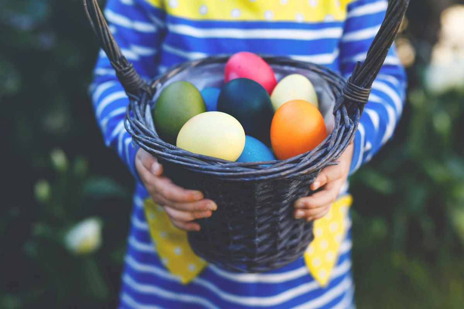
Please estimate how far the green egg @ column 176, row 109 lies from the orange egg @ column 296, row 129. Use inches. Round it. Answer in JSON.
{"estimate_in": 4}
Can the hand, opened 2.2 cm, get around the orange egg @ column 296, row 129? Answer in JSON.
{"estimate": false}
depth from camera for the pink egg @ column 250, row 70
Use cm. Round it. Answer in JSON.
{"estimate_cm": 51}
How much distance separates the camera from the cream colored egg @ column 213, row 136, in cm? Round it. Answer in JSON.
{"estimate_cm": 45}
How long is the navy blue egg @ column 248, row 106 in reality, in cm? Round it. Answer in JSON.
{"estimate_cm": 6}
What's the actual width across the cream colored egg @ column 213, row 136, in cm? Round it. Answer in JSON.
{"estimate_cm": 4}
